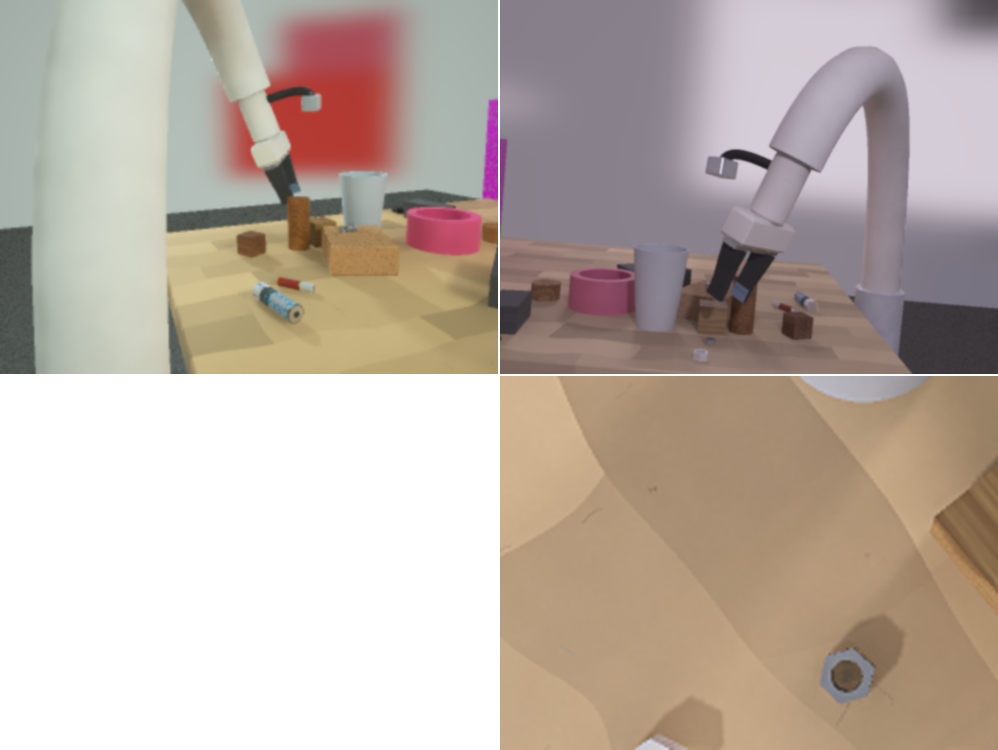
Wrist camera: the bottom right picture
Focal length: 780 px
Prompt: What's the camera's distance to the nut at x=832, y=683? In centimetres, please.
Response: ~19.9 centimetres.

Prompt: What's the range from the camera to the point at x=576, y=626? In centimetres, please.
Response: ~22.2 centimetres.

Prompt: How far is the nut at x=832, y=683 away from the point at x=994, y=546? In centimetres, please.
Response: ~5.8 centimetres.

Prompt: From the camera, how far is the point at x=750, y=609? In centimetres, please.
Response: ~21.2 centimetres.

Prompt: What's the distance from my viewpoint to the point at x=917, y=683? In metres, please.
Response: ~0.202 metres.

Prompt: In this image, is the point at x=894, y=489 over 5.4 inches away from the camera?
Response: Yes.

